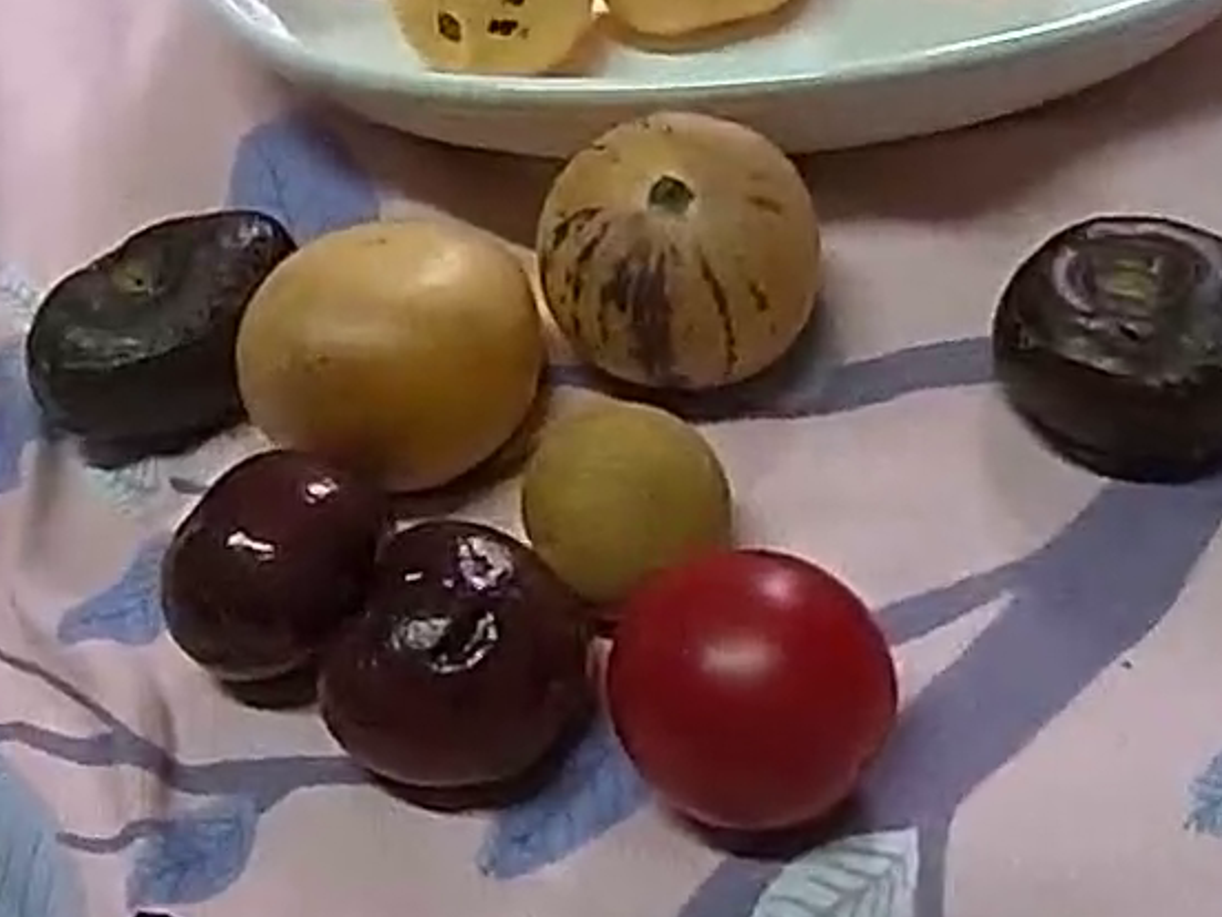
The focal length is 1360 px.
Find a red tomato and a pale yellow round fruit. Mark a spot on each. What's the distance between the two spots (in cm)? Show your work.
Red tomato: at (751, 670), depth ≈ 14.6 cm
Pale yellow round fruit: at (395, 351), depth ≈ 17.9 cm
Gap in the image plane ≈ 6.3 cm
Depth gap = 17.9 - 14.6 = 3.3 cm
Total distance = √(gap in the image plane² + depth gap²) = √(6.3² + 3.3²) = 7.1 cm
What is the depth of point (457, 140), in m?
0.230
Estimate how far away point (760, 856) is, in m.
0.157
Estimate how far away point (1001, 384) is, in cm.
20.3
